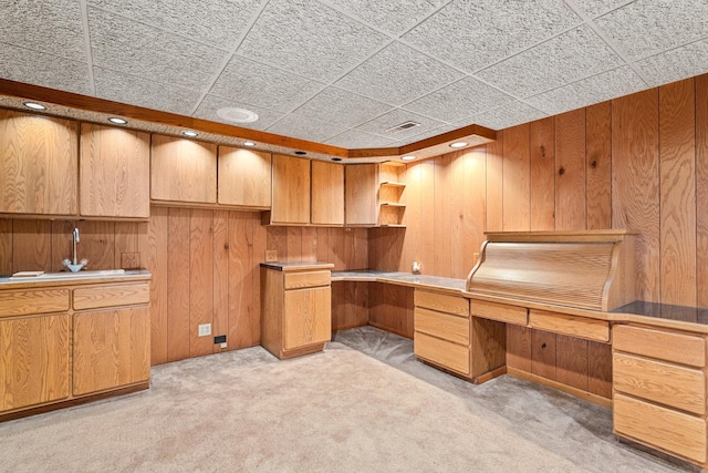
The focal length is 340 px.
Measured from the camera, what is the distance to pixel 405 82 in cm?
233

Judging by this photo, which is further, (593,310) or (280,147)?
(280,147)

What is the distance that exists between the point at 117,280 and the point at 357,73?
2.40 meters

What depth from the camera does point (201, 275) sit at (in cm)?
369

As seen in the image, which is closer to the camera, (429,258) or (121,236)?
(121,236)

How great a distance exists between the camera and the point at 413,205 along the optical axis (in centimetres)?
436

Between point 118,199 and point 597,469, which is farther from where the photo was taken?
point 118,199

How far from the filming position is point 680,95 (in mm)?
2305

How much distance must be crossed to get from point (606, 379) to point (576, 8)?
252cm

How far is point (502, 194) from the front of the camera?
3.36 metres

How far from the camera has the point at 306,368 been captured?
3.34 m

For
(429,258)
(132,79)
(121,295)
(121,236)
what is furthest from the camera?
(429,258)

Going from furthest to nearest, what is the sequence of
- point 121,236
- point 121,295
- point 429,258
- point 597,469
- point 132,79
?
1. point 429,258
2. point 121,236
3. point 121,295
4. point 132,79
5. point 597,469

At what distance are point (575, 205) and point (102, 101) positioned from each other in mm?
3863

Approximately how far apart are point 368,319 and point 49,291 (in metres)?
3.60

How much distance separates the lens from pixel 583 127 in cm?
278

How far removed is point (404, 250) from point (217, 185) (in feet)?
7.82

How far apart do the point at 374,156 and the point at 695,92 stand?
8.83 feet

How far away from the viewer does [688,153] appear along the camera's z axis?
7.52 ft

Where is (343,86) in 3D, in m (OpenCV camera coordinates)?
(-0.07, -1.05, 2.40)

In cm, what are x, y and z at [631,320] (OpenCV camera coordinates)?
(165, 50, 205)

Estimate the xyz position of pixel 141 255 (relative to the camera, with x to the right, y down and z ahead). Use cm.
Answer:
(-208, 18, 335)

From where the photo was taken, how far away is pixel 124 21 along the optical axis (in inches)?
66.7
